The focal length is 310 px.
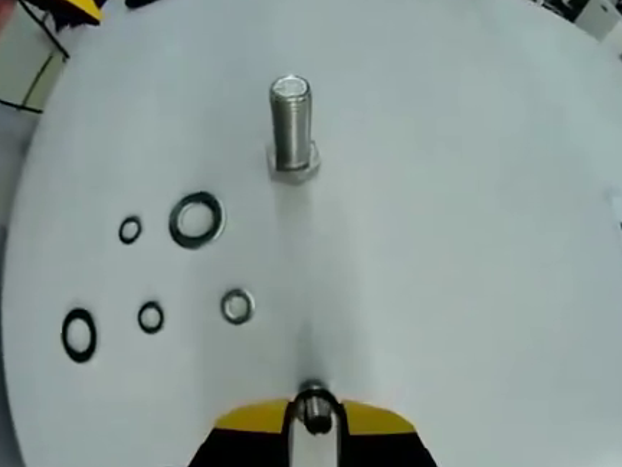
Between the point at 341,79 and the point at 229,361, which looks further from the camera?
the point at 341,79

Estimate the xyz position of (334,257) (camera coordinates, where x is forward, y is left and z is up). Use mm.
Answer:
(171, -13, -13)

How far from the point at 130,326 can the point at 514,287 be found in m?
0.246

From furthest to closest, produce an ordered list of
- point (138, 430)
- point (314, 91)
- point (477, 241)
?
point (314, 91), point (477, 241), point (138, 430)

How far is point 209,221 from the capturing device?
0.573 feet

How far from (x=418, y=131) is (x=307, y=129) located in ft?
0.324

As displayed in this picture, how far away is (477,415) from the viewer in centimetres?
14.2

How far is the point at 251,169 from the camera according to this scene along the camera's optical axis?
18.7 centimetres

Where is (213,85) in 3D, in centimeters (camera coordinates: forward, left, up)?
(21.3, 7.5, 11.8)

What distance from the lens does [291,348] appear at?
6.05 inches

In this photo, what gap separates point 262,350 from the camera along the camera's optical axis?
15.3 cm

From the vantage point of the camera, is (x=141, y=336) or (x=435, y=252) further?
(x=435, y=252)

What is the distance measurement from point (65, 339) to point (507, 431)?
30.2cm

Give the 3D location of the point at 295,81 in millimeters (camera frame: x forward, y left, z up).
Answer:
(128, 6, 70)

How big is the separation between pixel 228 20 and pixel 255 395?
0.325m

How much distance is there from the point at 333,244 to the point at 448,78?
191mm

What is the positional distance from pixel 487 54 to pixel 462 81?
0.281 feet

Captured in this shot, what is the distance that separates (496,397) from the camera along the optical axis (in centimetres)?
14.6

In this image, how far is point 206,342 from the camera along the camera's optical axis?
0.153 meters

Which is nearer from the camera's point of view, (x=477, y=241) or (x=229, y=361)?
(x=229, y=361)

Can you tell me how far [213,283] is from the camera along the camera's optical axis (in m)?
0.164

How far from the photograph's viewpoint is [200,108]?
0.204 metres

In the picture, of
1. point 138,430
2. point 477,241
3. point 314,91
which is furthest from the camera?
point 314,91
